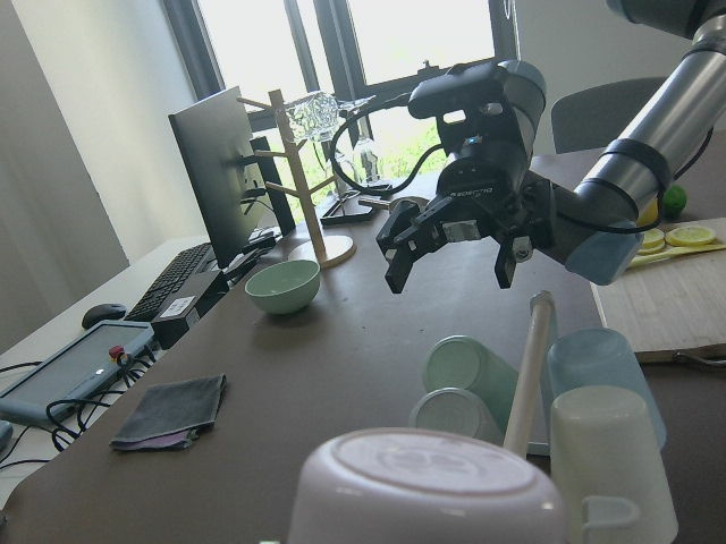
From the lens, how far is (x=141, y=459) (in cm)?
67.3

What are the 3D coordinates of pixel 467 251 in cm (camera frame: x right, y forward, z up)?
(21.0, 106.0, 4.9)

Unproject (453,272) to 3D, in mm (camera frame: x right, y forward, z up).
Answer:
(167, 982, 5)

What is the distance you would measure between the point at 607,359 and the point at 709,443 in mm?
164

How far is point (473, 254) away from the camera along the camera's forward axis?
3.402 feet

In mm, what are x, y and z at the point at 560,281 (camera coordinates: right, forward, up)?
(321, 859, -11)

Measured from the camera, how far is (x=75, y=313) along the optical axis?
1.49m

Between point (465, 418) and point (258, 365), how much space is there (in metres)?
0.45

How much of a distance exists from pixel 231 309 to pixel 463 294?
466 mm

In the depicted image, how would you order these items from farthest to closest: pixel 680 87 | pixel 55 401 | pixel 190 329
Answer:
1. pixel 190 329
2. pixel 55 401
3. pixel 680 87

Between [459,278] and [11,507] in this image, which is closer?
[11,507]

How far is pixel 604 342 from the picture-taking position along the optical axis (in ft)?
1.50

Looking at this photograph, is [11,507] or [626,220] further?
[11,507]

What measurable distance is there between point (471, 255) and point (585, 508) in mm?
698

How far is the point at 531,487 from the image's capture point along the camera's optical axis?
143mm

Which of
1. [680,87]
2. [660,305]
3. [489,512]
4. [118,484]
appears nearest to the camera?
[489,512]

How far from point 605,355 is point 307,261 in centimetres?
70.8

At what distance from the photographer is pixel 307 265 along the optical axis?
107.0 cm

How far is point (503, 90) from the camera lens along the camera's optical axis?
1.562ft

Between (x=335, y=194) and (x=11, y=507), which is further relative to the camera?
(x=335, y=194)

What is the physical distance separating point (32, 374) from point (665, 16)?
124.5cm

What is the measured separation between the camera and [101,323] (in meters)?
1.25

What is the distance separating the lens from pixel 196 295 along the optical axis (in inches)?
47.16
